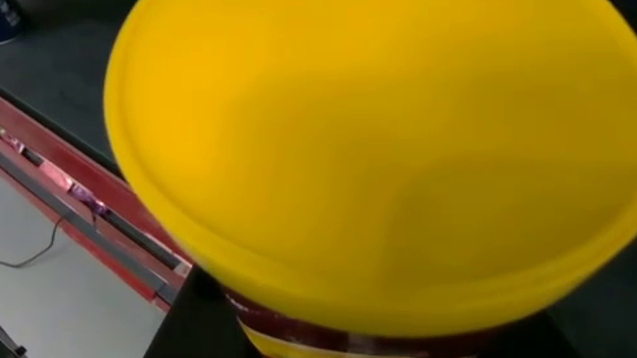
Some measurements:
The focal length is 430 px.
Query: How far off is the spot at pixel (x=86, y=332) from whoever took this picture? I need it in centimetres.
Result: 123.8
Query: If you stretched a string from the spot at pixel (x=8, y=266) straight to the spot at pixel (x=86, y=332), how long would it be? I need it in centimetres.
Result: 40.7
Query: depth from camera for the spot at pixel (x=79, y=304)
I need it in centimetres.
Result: 128.4
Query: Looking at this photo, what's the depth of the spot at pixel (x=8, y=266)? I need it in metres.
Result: 1.378
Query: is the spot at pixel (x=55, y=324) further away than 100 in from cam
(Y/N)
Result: N
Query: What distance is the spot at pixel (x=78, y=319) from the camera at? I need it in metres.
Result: 1.259
